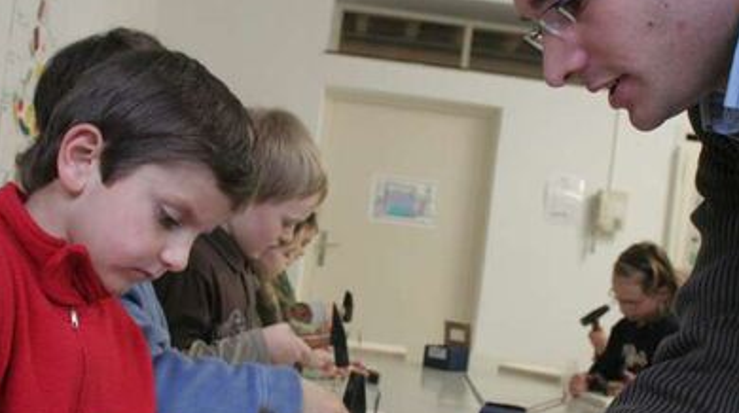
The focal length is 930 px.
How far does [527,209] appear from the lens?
584 cm

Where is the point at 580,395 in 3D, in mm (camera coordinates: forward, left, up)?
(3207, -719, -643)

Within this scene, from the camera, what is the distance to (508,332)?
5.82m

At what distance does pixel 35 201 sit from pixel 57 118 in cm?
10

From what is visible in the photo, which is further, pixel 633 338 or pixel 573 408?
pixel 633 338

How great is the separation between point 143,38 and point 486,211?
15.4ft

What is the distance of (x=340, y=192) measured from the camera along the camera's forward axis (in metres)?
6.08

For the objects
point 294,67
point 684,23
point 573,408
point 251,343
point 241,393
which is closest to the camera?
point 684,23

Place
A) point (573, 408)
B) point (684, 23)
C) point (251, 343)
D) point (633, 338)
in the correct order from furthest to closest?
1. point (633, 338)
2. point (573, 408)
3. point (251, 343)
4. point (684, 23)

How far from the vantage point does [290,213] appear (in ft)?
6.94

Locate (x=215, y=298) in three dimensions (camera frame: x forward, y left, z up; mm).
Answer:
(1988, 332, -197)

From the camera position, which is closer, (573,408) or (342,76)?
(573,408)

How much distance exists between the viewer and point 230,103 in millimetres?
1067

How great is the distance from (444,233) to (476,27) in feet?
4.44

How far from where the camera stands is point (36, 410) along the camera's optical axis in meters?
0.92

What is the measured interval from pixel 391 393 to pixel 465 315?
3259 mm

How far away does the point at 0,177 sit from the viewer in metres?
3.41

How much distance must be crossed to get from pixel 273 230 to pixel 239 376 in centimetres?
77

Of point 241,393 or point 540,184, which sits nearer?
point 241,393

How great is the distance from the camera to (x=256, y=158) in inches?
44.2

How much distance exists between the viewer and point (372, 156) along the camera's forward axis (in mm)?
6080

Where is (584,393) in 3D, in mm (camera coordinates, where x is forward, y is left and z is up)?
(3210, -733, -637)

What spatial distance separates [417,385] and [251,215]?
4.03 ft
